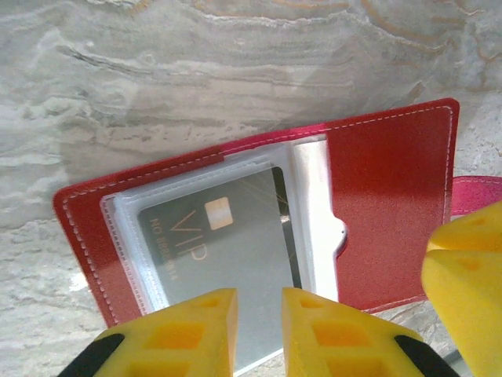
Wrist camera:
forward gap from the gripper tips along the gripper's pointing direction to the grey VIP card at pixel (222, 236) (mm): 27
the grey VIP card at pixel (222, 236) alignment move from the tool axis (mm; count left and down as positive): 14, -6
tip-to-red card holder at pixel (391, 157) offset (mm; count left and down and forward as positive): -58, -26, 60
